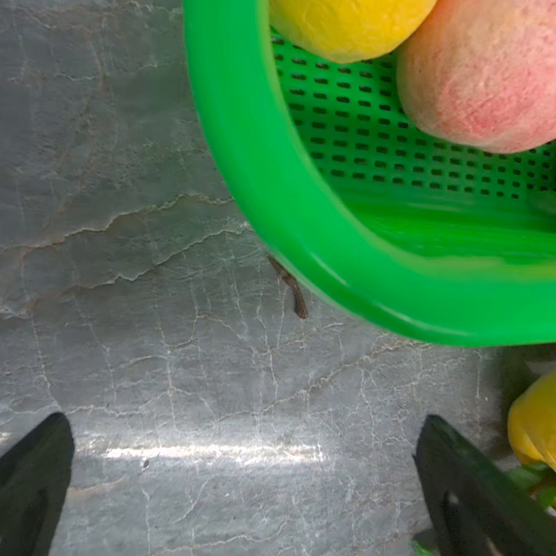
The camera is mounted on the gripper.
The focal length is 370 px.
**A hand reaching in from which edge of the photo is less likely to knock the pink-red toy peach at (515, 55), left or right?**
left

**If I add a logo on one half, which half makes it overlap the part of the basket at (530, 290), right or left?**
right

**Would the basket at (530, 290) be cut away before the middle if you cropped the photo bit by bit from its right side?**
yes

